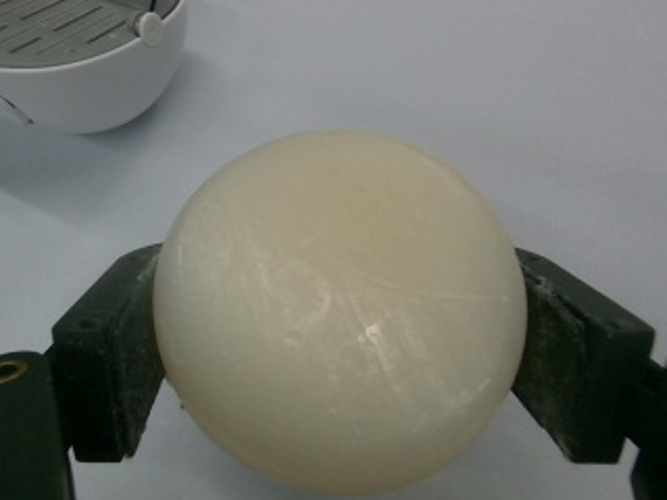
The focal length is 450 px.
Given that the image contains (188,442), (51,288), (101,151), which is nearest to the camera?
(188,442)

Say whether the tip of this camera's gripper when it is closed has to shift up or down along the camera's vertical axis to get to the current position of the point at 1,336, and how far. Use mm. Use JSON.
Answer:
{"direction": "down", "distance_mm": 23}

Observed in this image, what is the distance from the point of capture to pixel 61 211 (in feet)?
0.539

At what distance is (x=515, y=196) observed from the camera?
0.539 ft

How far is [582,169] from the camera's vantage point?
169 millimetres

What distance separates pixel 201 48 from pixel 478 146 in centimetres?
12.8

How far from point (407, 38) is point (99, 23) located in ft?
0.411

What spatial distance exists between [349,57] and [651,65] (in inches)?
4.65

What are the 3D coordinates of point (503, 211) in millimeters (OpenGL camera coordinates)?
(58, 13, -162)

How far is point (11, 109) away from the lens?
13.4 cm

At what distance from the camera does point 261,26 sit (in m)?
0.205

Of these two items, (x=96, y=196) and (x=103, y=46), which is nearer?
(x=103, y=46)

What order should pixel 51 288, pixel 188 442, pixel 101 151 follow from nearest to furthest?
pixel 188 442
pixel 51 288
pixel 101 151

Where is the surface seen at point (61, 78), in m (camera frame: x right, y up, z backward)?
(-0.084, 0.053, -0.132)

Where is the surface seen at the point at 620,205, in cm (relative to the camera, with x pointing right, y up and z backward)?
(9.7, 1.5, -16.2)

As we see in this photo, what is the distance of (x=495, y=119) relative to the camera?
0.179 m

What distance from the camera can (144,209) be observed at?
0.164m

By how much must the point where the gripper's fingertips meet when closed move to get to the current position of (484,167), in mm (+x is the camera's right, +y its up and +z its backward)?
(56, 36, -57)

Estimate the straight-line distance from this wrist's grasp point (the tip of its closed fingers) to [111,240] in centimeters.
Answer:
9.2

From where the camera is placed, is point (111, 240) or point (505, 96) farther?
point (505, 96)

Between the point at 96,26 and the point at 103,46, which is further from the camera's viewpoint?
the point at 96,26

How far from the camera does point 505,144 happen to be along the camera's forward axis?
0.174m

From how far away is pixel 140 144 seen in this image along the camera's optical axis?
6.97 inches

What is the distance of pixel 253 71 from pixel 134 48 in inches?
2.40

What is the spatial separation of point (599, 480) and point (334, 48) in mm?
177

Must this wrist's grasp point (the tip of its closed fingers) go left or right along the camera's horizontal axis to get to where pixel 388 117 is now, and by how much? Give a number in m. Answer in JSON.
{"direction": "right", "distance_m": 0.023}

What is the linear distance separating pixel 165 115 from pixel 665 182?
187 mm
